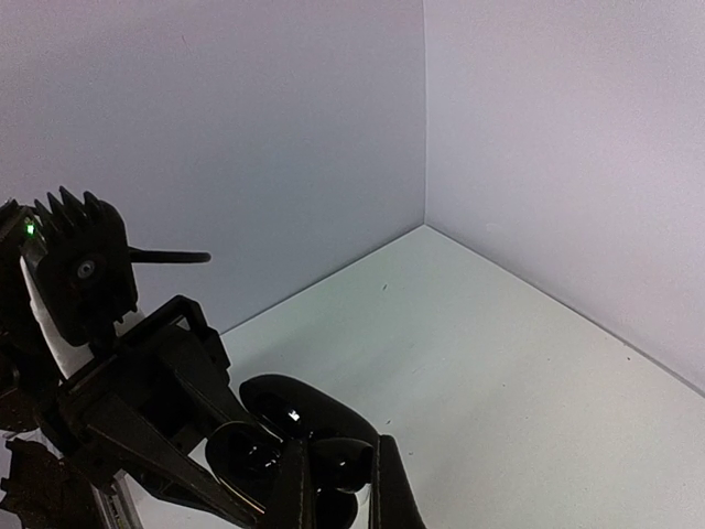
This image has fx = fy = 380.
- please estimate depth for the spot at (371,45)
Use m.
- Approximately 0.529 meters.
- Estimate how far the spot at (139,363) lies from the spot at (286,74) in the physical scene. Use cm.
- Around 44.5 centimeters, point to point.
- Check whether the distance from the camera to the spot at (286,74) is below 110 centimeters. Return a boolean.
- True
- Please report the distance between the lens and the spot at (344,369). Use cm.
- Its depth is about 52.9 centimeters.
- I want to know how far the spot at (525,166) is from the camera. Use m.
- Its depth is about 0.557 meters.
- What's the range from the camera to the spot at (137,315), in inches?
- I'd estimate 6.6 inches.
